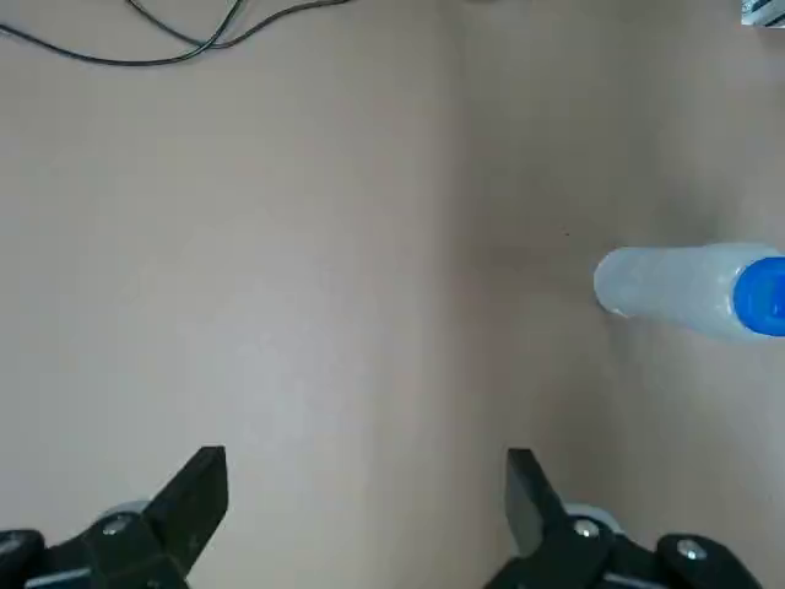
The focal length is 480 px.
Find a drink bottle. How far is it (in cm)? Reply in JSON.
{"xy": [693, 291], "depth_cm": 40.9}
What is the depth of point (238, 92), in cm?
57.3
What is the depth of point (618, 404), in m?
0.61
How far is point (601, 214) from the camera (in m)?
0.59
